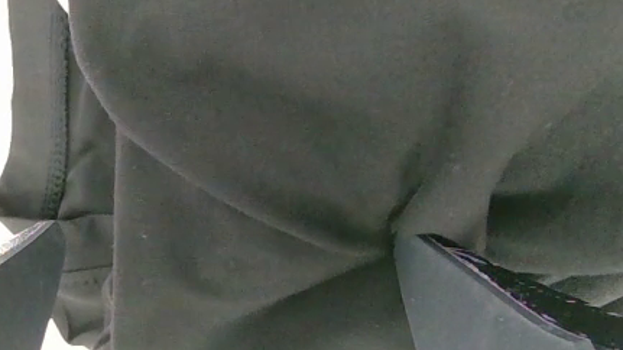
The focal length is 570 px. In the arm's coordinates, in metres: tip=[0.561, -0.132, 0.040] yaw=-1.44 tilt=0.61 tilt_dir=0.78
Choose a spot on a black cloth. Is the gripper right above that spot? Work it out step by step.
Black cloth: pixel (356, 28)
Spot straight below the gripper: (227, 233)
Error right in the picture ≈ 0.029 m
Error up in the picture ≈ 0.055 m
Picture right, in the arm's axes = (cos(yaw), sin(yaw)) = (cos(-1.44), sin(-1.44)) = (0.130, -0.991)
Picture up, in the arm's axes = (-sin(yaw), cos(yaw)) = (0.991, 0.130)
Move = error right × picture right + error up × picture up = 0.029 × (0.130, -0.991) + 0.055 × (0.991, 0.130) = (0.058, -0.022) m
Target = tip + move = (0.561, -0.132) + (0.058, -0.022) = (0.619, -0.154) m
Distance to move = √(0.058² + (-0.022)²) = 0.062 m
Lined up (within 0.02 m)? 0.062 ≥ 0.02, so no
